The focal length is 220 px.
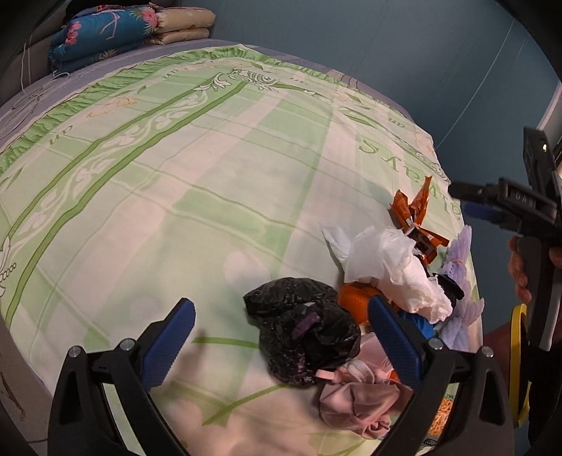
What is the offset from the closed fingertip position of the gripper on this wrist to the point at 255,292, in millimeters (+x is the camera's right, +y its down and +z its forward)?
(-17, 3, 14)

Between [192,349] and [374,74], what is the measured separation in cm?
173.7

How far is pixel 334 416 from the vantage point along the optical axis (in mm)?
108

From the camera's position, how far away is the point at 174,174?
221 millimetres

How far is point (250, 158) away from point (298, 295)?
20.9 centimetres

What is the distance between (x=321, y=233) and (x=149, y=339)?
194 millimetres

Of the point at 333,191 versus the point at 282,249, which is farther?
the point at 333,191

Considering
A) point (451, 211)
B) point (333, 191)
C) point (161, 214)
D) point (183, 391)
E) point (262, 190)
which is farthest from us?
point (451, 211)

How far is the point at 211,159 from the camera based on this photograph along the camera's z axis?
0.25 m

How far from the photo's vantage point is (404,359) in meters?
0.07

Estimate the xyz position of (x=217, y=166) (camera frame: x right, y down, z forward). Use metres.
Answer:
(-0.078, -0.089, 0.250)

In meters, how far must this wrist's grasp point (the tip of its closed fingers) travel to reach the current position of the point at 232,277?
0.06

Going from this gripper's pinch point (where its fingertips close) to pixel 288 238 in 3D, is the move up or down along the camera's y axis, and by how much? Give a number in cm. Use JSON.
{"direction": "up", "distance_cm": 3.4}

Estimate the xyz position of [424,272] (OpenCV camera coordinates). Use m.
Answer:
(0.106, 0.025, 0.134)

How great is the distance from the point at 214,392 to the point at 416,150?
2.387ft

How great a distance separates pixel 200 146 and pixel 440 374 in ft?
1.06

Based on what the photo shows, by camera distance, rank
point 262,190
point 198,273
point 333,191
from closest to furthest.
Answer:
point 198,273
point 262,190
point 333,191

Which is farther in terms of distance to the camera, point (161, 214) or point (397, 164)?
point (397, 164)

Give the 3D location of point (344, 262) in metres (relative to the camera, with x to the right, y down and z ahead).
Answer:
(0.060, 0.023, 0.200)

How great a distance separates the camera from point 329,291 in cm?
14.6

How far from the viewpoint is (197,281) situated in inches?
6.36

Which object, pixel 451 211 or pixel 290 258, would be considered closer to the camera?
pixel 290 258

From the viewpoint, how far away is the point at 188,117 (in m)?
0.30

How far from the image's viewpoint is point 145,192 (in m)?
0.20

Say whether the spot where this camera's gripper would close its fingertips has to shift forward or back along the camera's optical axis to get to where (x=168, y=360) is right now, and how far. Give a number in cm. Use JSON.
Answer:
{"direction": "back", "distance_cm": 5.4}

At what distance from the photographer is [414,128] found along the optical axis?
0.62 meters

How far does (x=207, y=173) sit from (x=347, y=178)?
0.21 m
